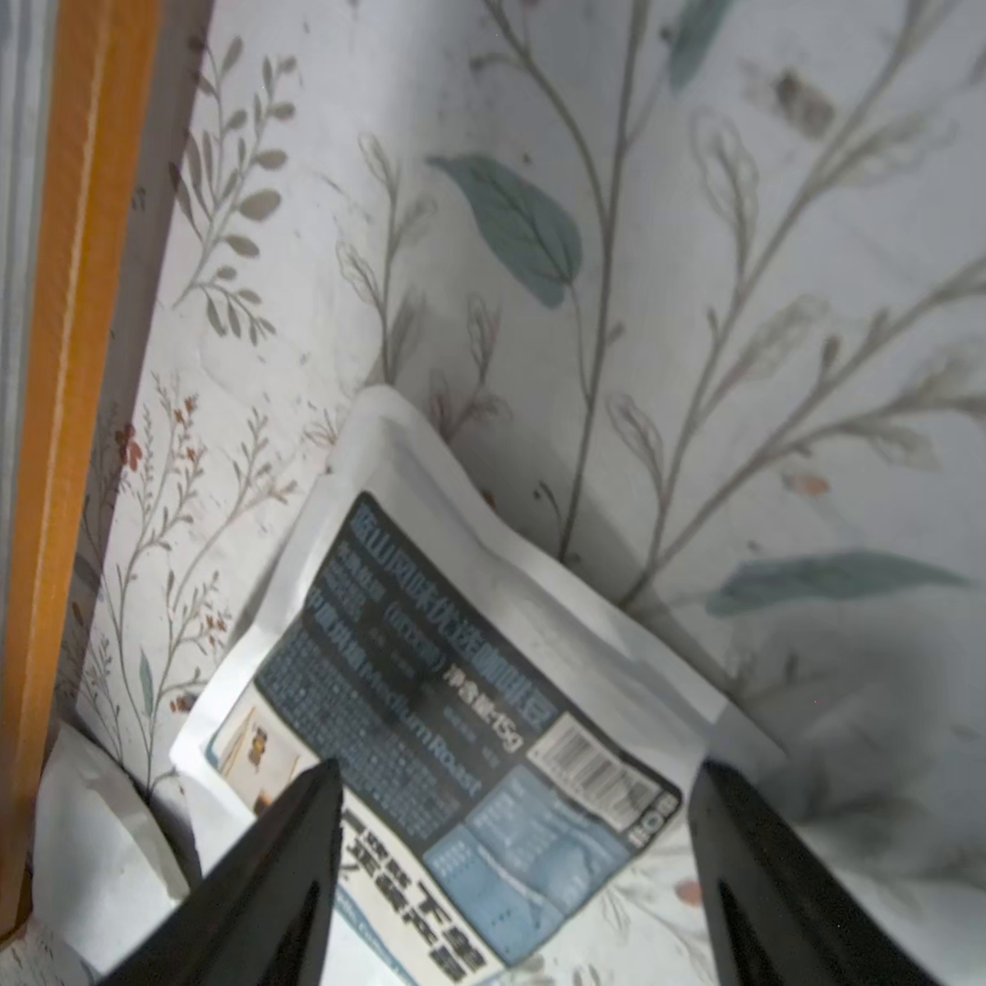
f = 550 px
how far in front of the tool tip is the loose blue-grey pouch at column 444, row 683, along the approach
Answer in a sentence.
Counting only the direction the gripper points, the loose blue-grey pouch at column 444, row 683 is ahead of the jaw tips by 0.020 m.
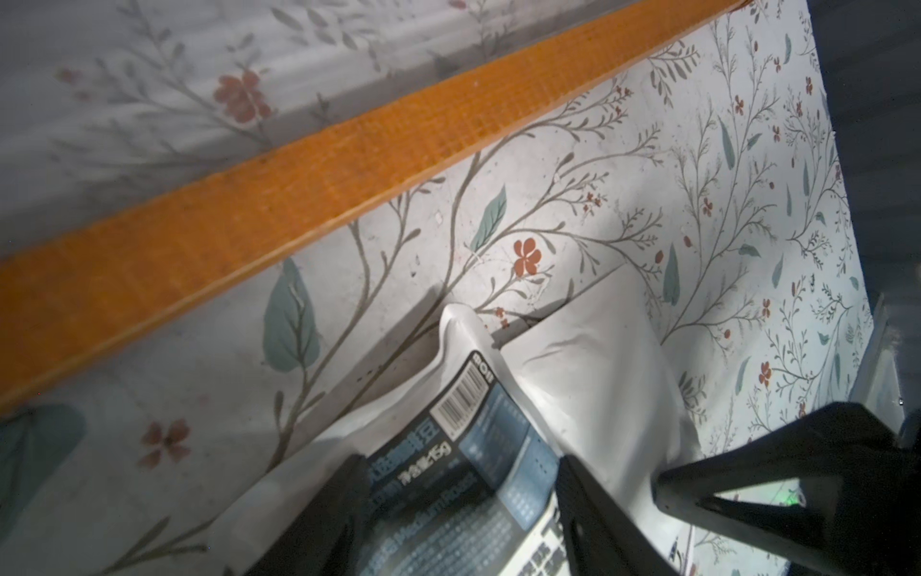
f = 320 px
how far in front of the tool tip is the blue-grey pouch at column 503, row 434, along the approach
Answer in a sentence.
Counting only the direction the gripper points, the blue-grey pouch at column 503, row 434 is ahead of the jaw tips by 0.014 m.
